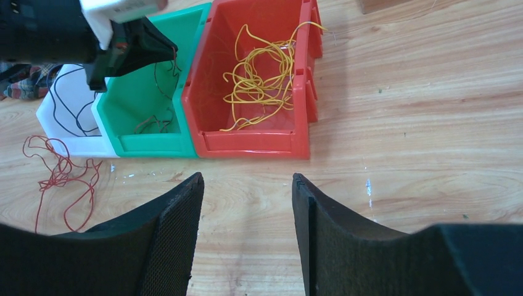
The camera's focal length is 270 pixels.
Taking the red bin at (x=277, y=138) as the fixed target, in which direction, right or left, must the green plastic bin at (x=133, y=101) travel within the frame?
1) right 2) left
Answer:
1) right
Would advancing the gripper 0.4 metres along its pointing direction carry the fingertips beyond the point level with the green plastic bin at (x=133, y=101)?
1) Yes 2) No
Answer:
1) Yes
